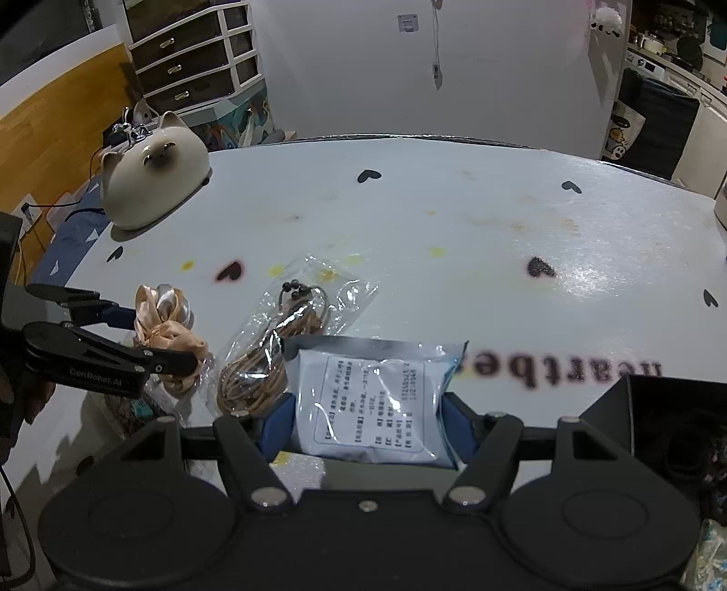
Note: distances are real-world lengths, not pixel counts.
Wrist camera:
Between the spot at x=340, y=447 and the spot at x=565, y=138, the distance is 1189 mm.
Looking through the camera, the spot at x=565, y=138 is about 878 mm away.
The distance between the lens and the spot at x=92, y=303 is 214 mm.
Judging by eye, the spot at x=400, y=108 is 936 mm from the camera.
